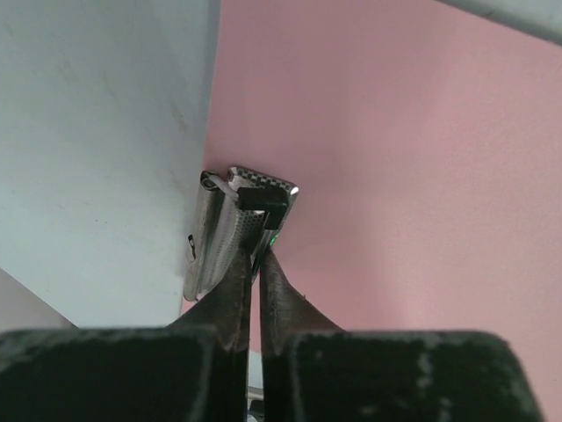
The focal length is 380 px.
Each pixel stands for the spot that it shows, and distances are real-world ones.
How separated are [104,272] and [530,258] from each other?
194 millimetres

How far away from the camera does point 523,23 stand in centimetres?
7.0

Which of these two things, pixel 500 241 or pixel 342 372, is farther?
pixel 500 241

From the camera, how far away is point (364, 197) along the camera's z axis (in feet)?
0.371

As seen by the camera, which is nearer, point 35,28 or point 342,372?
point 342,372

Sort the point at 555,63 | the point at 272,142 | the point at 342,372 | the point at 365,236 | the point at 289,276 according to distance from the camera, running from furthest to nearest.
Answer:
the point at 289,276 > the point at 365,236 > the point at 272,142 > the point at 555,63 > the point at 342,372

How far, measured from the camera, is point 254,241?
5.01 inches

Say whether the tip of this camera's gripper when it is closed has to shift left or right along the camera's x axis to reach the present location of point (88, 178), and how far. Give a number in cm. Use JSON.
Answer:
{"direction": "left", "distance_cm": 6.4}

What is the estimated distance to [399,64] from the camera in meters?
0.081

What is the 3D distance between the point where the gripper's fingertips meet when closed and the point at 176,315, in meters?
0.105

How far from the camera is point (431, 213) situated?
112mm

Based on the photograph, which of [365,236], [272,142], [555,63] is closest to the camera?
[555,63]

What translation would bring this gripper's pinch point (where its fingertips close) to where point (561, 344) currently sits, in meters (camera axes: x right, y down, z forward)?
(0.119, 0.034, 0.004)

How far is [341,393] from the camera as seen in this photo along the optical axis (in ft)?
0.102

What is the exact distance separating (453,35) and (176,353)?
7.5 centimetres

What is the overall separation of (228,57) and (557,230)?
0.326ft

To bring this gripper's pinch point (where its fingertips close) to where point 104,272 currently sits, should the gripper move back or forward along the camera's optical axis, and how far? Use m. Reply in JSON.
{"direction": "forward", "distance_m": 0.053}

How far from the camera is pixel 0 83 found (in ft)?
0.362

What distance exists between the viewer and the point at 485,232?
11.4 cm

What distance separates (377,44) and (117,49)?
2.47 inches

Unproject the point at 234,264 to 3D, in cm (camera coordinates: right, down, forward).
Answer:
(-1.6, 1.7, 12.3)

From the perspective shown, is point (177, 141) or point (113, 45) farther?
point (177, 141)

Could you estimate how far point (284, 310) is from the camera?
0.279 feet

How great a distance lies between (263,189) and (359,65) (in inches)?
1.84

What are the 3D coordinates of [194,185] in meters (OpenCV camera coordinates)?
(-0.030, -0.009, 0.127)

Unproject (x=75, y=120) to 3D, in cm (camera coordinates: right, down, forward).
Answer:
(-6.5, -2.9, 11.5)
